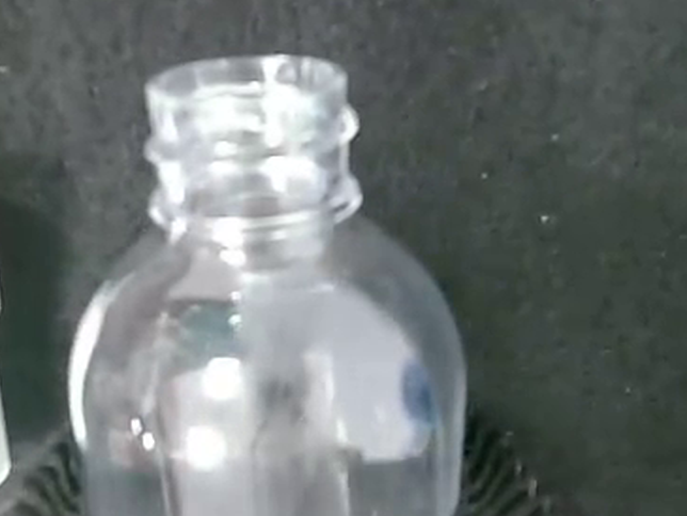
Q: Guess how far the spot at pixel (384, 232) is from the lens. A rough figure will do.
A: approximately 123 mm
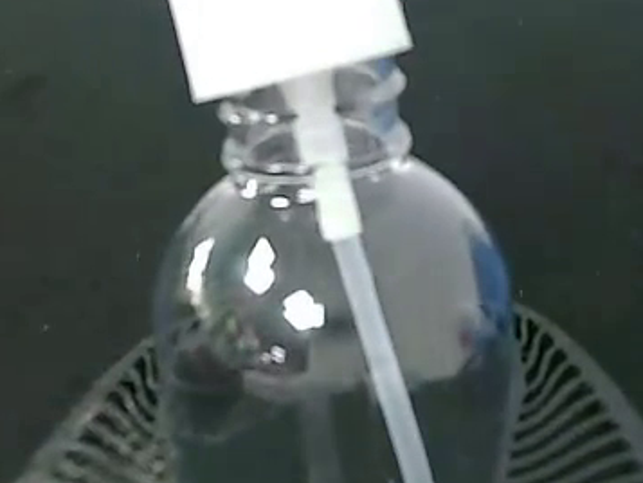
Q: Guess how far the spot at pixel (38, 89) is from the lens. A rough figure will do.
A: approximately 266 mm
